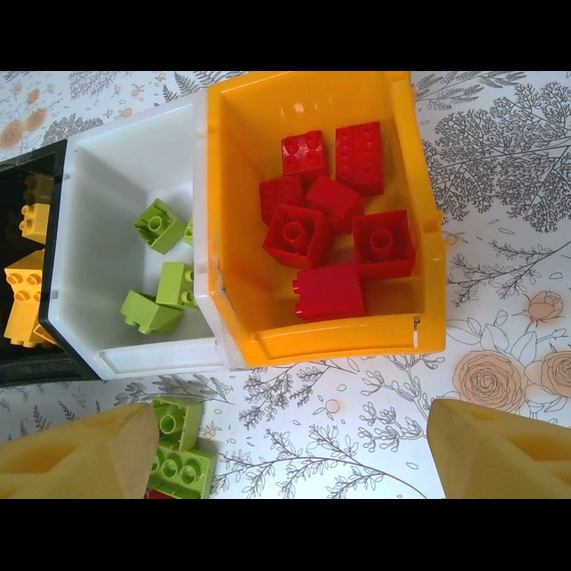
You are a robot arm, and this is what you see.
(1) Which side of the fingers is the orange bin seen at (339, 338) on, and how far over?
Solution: Right: 3.0 centimetres.
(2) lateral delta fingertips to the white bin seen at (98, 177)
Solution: Left: 14.8 centimetres.
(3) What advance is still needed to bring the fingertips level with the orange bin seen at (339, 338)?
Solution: 10.1 centimetres.
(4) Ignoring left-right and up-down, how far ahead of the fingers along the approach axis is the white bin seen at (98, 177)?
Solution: 21.3 centimetres.
